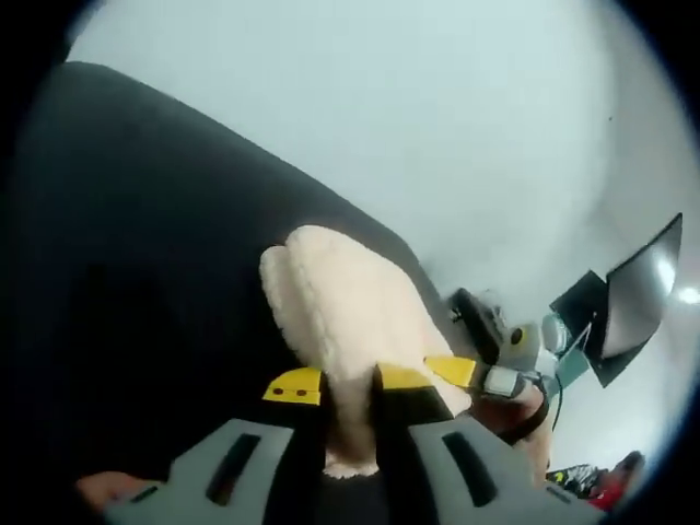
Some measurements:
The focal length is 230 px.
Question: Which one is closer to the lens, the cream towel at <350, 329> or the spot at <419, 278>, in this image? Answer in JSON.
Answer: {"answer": "cream towel at <350, 329>"}

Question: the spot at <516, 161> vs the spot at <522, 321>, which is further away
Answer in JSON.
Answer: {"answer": "spot at <522, 321>"}

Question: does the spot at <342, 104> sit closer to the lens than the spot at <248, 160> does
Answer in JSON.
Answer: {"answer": false}

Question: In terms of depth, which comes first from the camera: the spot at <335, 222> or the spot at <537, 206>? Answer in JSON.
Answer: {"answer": "spot at <335, 222>"}

